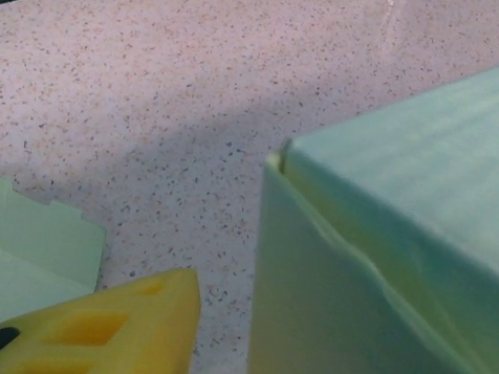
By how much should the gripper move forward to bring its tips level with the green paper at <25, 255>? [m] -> Around 0.101 m
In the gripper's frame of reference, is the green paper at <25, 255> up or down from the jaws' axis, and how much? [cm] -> 8.5 cm down
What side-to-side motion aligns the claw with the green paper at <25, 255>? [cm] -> 14.7 cm to the left
